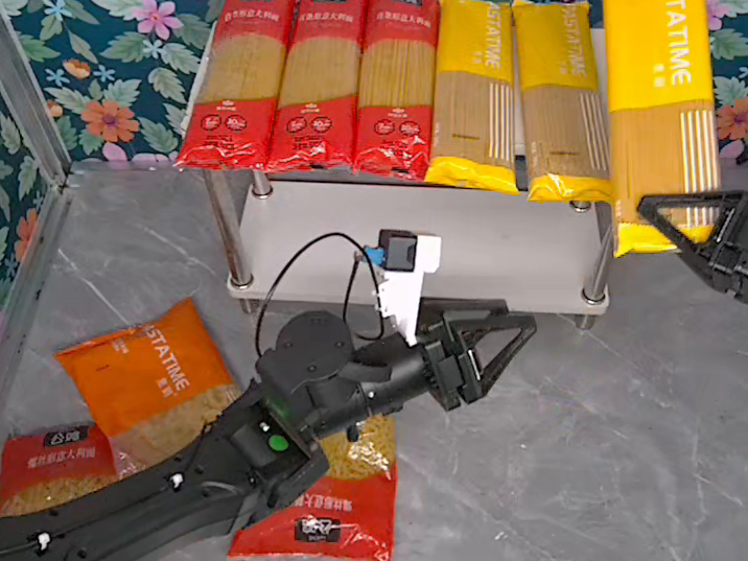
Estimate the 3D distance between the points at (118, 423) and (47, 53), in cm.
56.0
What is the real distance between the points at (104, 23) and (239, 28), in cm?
31.2
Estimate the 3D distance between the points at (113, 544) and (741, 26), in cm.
100.5
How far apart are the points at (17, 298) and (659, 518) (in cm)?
93.3
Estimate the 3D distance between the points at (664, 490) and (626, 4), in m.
0.564
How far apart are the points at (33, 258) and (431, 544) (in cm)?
74.7
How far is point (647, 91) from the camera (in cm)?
64.6
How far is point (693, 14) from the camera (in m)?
0.651
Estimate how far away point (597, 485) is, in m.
0.911
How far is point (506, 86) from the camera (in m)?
0.795
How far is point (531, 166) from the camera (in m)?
0.725
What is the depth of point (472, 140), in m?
0.739
